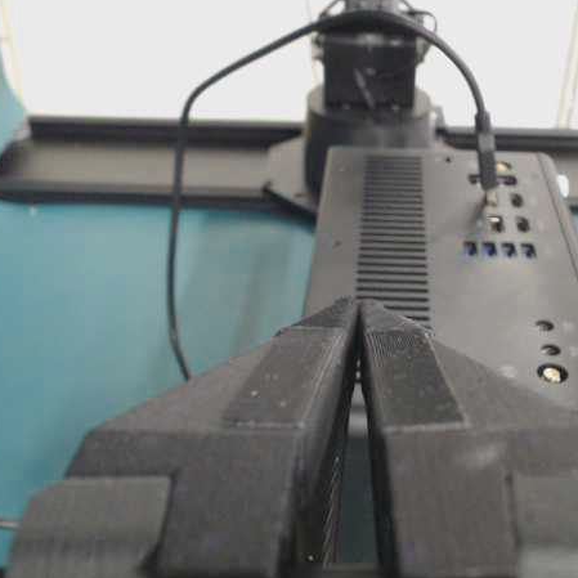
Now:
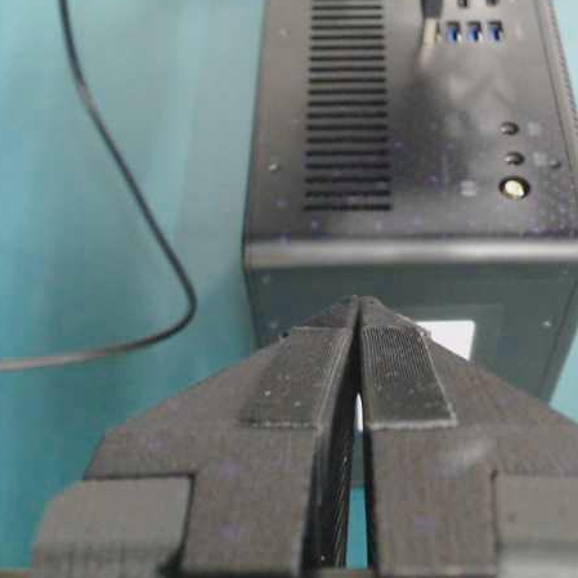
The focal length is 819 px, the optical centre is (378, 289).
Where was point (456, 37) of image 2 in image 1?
[491, 255]
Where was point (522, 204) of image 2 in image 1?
[560, 387]
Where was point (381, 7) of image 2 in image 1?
[423, 228]
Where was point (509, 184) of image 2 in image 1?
[547, 370]
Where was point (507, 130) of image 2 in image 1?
[543, 327]
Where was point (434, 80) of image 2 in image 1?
[472, 285]
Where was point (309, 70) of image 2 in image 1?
[357, 272]
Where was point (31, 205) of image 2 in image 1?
[62, 424]
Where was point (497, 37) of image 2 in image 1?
[529, 256]
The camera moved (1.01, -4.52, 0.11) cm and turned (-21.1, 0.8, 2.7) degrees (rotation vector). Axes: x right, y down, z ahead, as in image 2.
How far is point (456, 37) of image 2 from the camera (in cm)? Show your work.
In image 1: (491, 255)
Lens distortion: small
Without the rotation = (491, 255) rotated by (21.1, -0.8, -2.7) degrees = (479, -72)
Parallax in y = -72 - 37 = -109 px
Pixels from centre = -72 - 289 = -361 px
Depth = (focal length × move down - pixels from centre × move ahead) / parallax = (819 × (-4.52) - (-361) × 0.11) / (-109) = (-3701.88 - (-39.71)) / (-109) = -3662.17 / (-109) = 33.6 cm
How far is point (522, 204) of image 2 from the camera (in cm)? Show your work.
In image 1: (560, 387)
Lens distortion: small
Without the rotation = (560, 387) rotated by (21.1, -0.8, -2.7) degrees = (550, 72)
Parallax in y = 72 - 204 = -132 px
Pixels from centre = 72 - 289 = -217 px
Depth = (focal length × move down - pixels from centre × move ahead) / parallax = (819 × (-4.52) - (-217) × 0.11) / (-132) = (-3701.88 - (-23.87)) / (-132) = -3678.01 / (-132) = 27.9 cm
